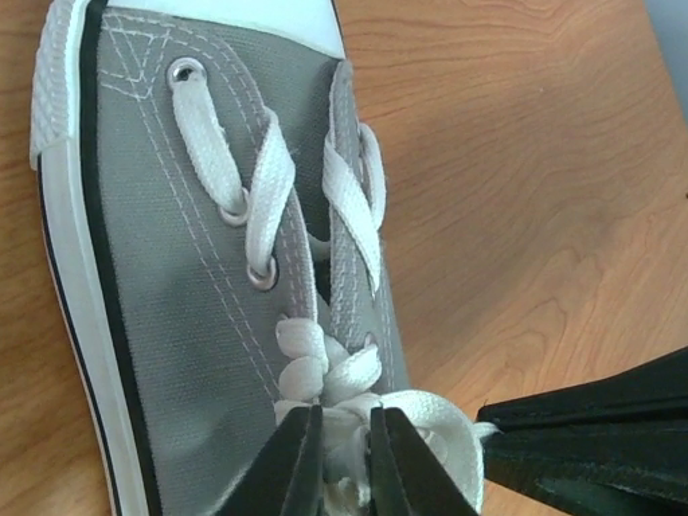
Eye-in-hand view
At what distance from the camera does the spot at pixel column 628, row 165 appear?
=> 15.6 in.
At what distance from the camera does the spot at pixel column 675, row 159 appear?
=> 18.6 in.
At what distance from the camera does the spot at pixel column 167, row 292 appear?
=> 4.8 in.
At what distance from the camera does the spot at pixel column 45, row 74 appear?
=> 4.9 in.
